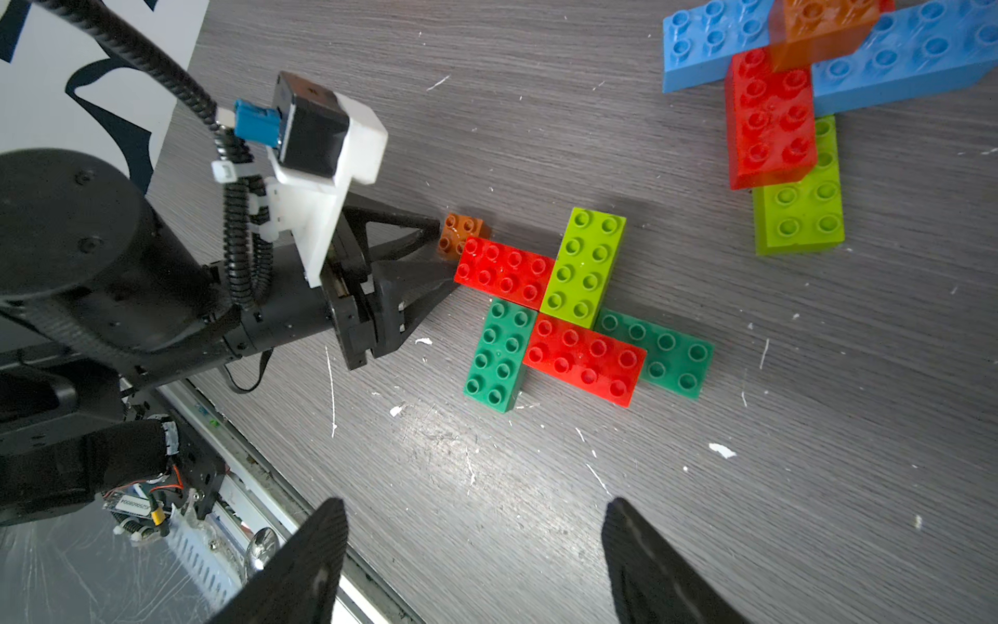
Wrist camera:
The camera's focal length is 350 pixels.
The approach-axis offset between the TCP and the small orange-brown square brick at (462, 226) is 20.6 centimeters.
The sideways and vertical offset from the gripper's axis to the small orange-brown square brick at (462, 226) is 1.6 centimeters left and 2.4 centimeters up.
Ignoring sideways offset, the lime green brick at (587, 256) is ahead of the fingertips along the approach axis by 13.6 centimeters.
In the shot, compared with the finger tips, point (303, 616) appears lower.
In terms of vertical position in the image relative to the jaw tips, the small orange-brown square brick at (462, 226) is further up.
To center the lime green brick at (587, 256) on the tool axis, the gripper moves 6.1 centimeters right and 2.4 centimeters up.
